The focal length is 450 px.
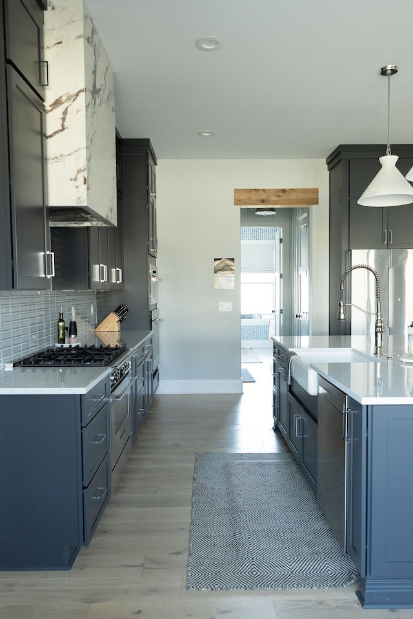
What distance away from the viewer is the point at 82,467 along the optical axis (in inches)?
82.9

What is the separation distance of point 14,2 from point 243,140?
10.4 feet

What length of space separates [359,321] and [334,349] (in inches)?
78.6

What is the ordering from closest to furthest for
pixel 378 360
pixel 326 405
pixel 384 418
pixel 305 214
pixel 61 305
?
pixel 384 418, pixel 326 405, pixel 378 360, pixel 61 305, pixel 305 214

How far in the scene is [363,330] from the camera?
16.9ft

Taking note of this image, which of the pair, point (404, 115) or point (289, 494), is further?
point (404, 115)

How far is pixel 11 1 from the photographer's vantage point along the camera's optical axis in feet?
6.50

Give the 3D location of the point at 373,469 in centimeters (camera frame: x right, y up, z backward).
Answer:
(69, -66, -184)

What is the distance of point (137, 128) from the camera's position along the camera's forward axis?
4.50 m

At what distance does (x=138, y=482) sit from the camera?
312cm

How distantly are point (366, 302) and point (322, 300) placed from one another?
25.7 inches

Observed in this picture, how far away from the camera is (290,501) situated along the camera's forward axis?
2.83 m

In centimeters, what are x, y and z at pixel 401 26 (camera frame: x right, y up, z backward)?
(121, 176, -278)

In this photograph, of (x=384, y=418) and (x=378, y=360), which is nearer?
(x=384, y=418)

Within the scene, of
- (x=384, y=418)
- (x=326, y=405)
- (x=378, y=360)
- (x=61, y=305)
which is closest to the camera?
(x=384, y=418)

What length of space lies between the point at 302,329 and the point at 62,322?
11.3 feet

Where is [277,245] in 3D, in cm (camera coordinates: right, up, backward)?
(138, 123, -865)

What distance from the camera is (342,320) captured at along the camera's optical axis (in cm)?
519

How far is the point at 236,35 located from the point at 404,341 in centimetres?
258

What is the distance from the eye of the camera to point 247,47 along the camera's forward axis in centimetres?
301

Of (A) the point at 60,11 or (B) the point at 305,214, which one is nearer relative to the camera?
(A) the point at 60,11

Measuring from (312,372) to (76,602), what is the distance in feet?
5.11

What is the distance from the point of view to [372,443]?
1.84 meters
